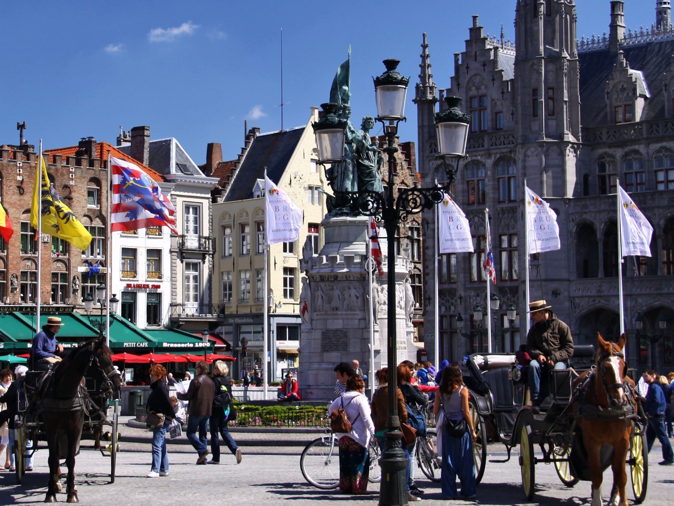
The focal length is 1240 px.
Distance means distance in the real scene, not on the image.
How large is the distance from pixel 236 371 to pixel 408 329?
1285 inches

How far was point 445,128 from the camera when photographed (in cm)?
1523

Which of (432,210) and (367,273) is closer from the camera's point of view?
(367,273)

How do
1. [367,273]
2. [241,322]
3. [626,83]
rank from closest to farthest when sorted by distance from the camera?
1. [367,273]
2. [626,83]
3. [241,322]

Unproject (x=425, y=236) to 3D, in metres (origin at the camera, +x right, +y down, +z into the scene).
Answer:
(4.36, -0.83, 61.62)

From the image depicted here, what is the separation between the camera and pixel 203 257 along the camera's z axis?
222ft

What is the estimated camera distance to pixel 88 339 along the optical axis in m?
14.5

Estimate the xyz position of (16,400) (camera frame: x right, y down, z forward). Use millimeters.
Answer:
(-4251, 1959, 16299)

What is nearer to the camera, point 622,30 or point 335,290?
point 335,290

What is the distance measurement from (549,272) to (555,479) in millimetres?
38391

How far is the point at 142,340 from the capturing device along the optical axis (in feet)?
173

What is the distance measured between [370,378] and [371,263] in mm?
2787

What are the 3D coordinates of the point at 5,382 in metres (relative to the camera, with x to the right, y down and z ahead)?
(-7.16, 2.80, 26.52)

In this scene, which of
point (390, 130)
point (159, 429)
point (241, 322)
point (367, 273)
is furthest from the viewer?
point (241, 322)

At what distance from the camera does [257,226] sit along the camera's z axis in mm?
67600

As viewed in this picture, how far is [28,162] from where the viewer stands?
59694 mm

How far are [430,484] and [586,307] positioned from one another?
127ft

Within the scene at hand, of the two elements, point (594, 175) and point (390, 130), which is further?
point (594, 175)

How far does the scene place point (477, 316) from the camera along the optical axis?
56543mm

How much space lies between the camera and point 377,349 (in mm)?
31579

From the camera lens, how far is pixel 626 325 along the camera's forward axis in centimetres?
5363

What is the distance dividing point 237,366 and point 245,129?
1544 centimetres

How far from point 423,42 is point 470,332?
46.5 ft
